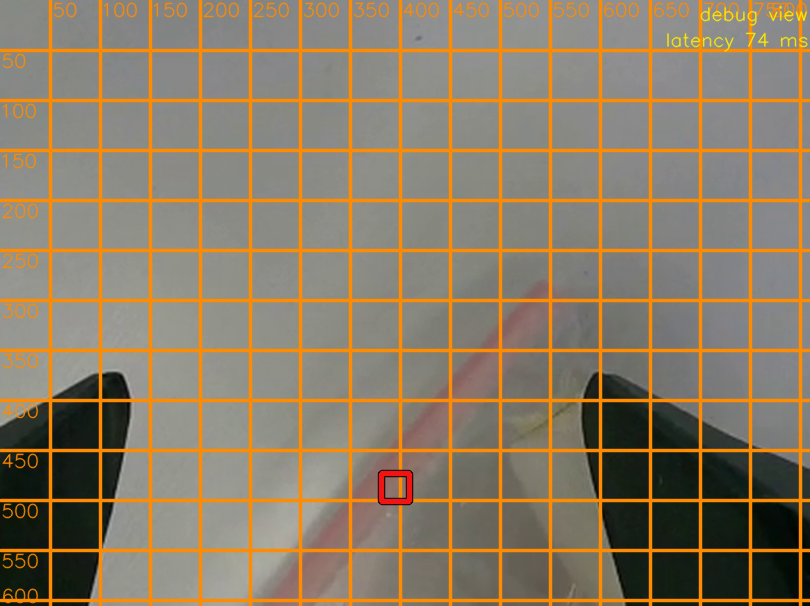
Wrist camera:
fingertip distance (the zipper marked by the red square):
242 mm
